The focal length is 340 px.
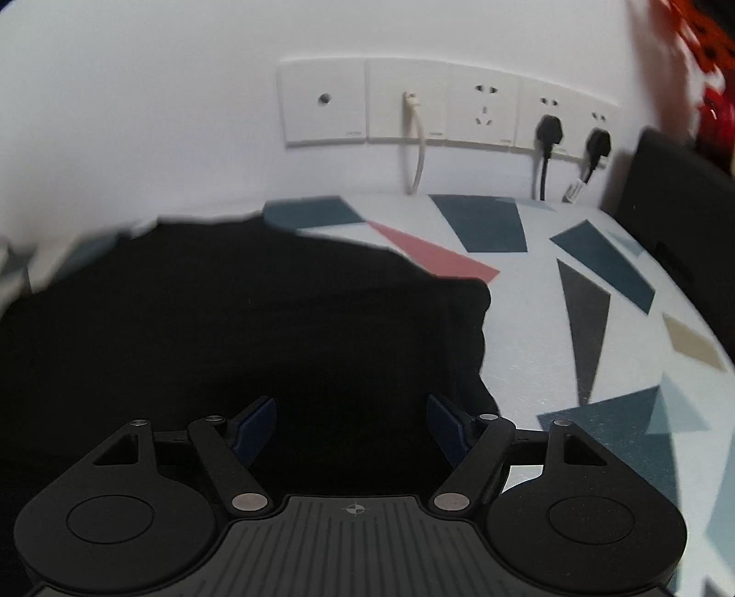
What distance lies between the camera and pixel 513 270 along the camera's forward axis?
262 mm

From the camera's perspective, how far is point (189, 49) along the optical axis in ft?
0.771

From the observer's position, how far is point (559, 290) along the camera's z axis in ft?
0.801

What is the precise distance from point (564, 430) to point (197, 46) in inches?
15.95

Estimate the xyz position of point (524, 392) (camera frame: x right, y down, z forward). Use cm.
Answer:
(10.1, 4.3, 18.0)

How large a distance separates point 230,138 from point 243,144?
0.055 ft

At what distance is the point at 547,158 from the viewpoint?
0.331m

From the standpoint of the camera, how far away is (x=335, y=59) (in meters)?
0.262

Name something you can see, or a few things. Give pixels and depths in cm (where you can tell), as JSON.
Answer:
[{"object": "black box", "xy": [680, 193]}, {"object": "table", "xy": [596, 321], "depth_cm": 21.8}, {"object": "socket strip", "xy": [441, 109], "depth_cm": 30.3}]

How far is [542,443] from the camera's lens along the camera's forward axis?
0.078m

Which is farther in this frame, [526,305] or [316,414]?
[526,305]

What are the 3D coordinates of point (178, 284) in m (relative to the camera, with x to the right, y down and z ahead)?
(-0.136, -0.028, 0.243)

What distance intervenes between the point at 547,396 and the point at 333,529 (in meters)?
0.174

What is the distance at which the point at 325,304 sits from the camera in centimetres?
21.5

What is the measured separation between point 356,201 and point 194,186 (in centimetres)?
19.0

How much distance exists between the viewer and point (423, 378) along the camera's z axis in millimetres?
157

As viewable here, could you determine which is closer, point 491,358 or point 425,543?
point 425,543

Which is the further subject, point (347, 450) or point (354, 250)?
point (354, 250)
